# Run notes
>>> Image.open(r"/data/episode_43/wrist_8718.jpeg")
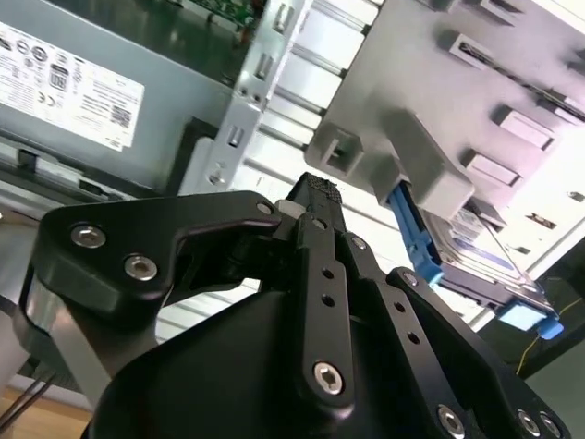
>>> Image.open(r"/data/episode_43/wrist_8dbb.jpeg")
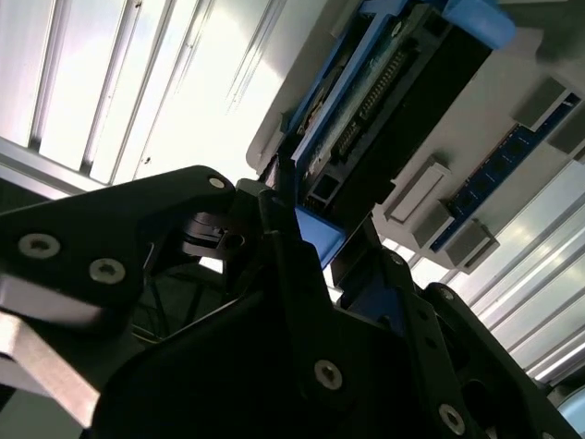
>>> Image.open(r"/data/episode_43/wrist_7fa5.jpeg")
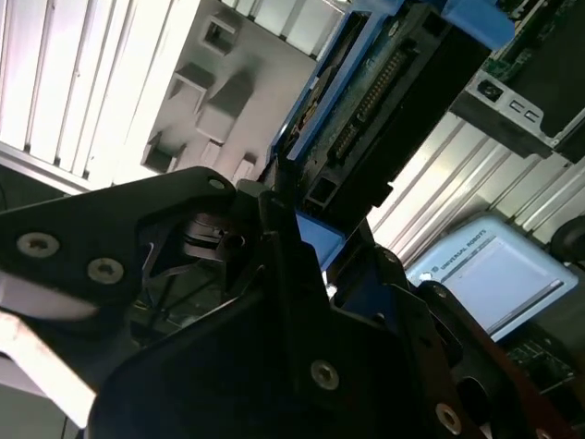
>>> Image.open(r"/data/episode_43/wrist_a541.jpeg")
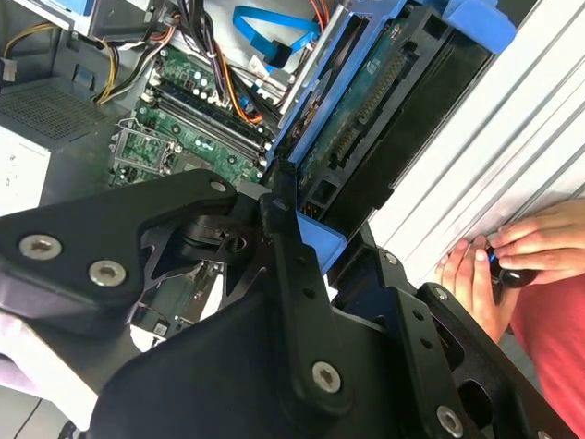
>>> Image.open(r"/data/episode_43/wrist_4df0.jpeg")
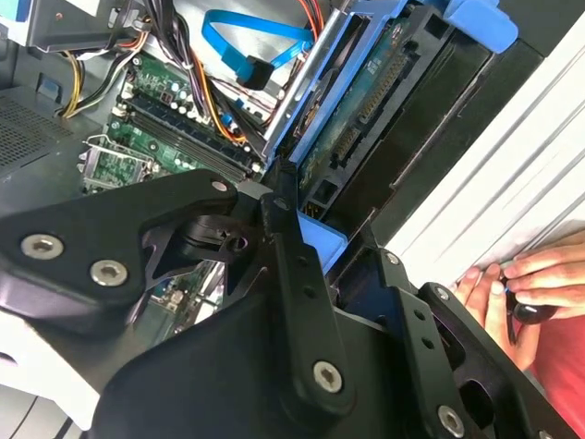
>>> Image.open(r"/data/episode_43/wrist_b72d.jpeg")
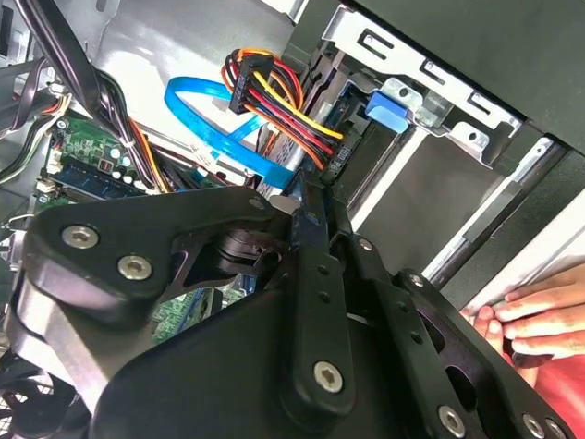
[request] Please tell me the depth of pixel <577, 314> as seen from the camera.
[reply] Around 35.9 centimeters.
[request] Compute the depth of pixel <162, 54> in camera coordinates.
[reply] Around 27.3 centimeters.
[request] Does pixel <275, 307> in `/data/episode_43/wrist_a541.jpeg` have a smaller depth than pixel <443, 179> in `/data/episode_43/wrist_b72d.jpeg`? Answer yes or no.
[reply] Yes.
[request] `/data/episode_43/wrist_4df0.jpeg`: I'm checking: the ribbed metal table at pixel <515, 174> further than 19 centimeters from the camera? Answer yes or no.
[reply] Yes.
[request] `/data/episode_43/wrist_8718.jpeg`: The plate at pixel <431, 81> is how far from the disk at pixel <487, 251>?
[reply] Around 15.5 centimeters.
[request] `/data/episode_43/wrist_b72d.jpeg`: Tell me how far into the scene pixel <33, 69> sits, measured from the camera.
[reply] Around 19.7 centimeters.
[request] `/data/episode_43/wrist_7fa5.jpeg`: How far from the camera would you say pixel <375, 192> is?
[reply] Around 12.4 centimeters.
